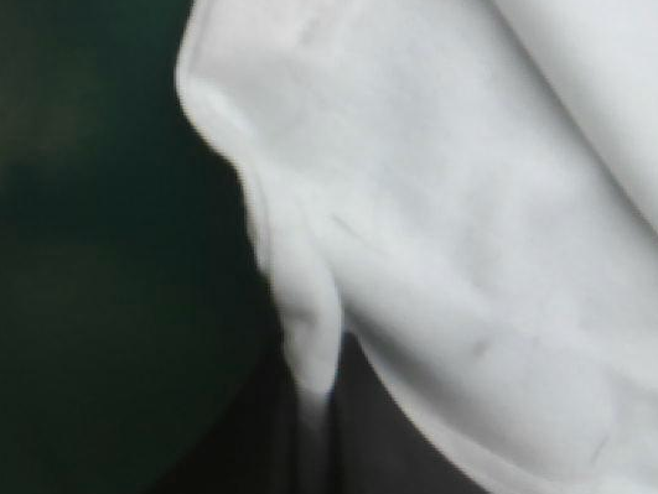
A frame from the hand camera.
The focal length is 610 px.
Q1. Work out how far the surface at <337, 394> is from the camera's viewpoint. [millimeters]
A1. 93 millimeters

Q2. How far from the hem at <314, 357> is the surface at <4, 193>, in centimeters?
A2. 5.6 centimeters

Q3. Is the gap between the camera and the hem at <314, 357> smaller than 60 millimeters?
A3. Nope

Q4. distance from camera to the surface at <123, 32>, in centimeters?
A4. 8.5 centimeters

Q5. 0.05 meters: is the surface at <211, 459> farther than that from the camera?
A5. Yep

